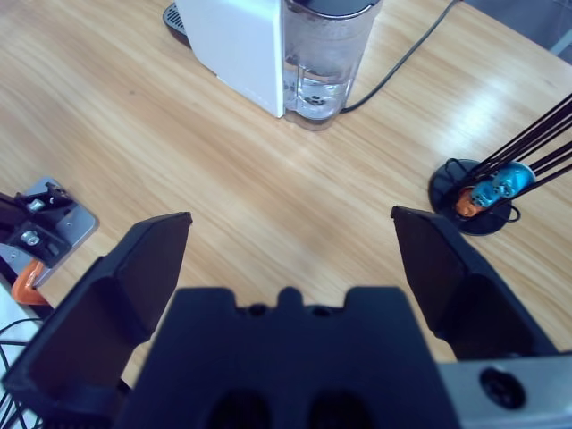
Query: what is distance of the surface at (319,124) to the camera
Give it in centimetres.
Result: 38.0 cm
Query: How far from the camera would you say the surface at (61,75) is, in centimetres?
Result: 41.0 cm
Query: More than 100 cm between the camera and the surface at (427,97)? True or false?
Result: False
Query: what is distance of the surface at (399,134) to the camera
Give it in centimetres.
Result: 39.3 cm
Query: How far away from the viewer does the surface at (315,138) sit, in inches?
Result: 15.3 in
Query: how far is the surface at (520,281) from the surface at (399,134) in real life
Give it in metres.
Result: 0.254 m
